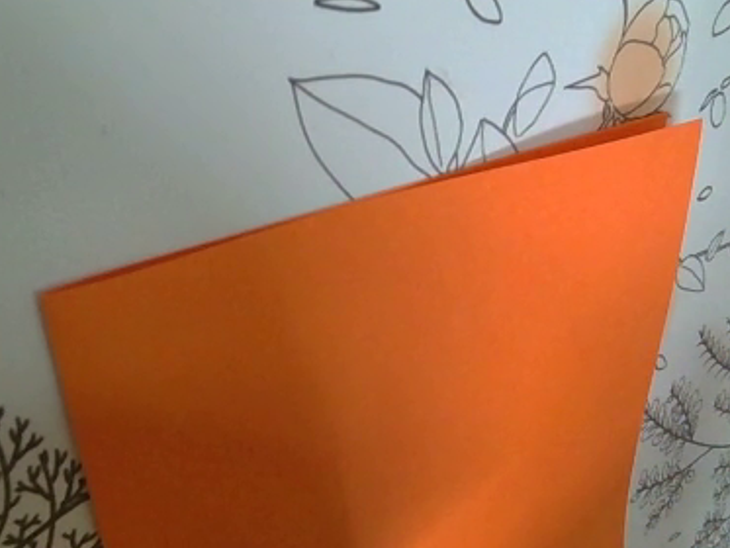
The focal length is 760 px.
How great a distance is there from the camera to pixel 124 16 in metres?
0.062

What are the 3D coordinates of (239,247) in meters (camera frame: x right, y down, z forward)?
(-0.012, -0.002, 0.074)

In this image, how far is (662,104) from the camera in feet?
0.383

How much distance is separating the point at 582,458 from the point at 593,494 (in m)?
0.011

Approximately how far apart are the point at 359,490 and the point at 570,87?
58mm

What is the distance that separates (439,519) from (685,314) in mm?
64

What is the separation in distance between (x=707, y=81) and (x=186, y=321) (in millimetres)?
93

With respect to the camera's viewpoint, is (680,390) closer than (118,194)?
No

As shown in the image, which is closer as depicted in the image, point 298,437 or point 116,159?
point 116,159

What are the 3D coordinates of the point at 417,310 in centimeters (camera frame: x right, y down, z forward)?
(0.6, 0.4, 9.2)

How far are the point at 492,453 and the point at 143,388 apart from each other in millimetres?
57

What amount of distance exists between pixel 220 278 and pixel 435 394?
37 mm

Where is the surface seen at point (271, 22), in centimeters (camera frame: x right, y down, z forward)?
(-0.9, -2.3, 7.1)

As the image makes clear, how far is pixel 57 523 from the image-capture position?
0.068 m

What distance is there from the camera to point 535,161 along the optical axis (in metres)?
0.099

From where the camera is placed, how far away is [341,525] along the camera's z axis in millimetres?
93

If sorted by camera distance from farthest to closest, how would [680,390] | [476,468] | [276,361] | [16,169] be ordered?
[680,390] > [476,468] > [276,361] > [16,169]

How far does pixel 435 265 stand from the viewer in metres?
0.092

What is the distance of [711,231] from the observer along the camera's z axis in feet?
0.450

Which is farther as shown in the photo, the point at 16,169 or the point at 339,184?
the point at 339,184

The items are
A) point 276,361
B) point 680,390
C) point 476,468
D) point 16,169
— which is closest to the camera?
point 16,169

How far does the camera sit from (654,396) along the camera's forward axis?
14.0cm

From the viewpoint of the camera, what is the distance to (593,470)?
13.0 centimetres
